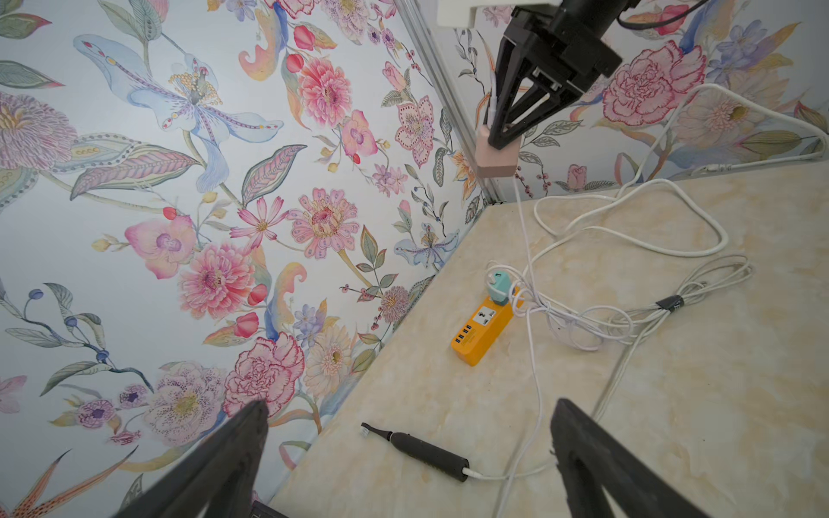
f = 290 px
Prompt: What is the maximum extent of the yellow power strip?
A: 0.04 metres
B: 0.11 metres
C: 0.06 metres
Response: B

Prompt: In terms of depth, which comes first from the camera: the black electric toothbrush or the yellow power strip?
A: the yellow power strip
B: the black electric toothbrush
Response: B

